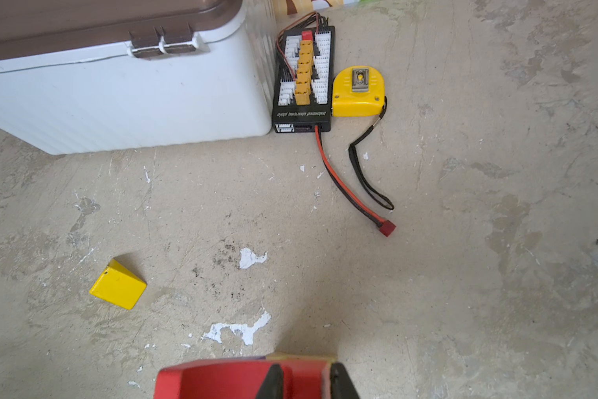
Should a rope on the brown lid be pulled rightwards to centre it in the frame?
yes
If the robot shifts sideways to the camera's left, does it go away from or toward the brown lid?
toward
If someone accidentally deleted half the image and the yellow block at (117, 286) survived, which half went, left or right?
right
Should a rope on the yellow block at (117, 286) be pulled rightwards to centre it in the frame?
yes
